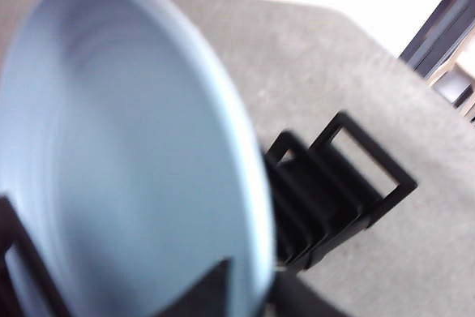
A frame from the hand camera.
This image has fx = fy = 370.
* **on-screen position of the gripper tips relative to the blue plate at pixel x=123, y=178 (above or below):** below
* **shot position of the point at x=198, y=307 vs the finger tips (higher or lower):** lower
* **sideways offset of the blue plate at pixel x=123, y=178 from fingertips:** left by 6.9 centimeters
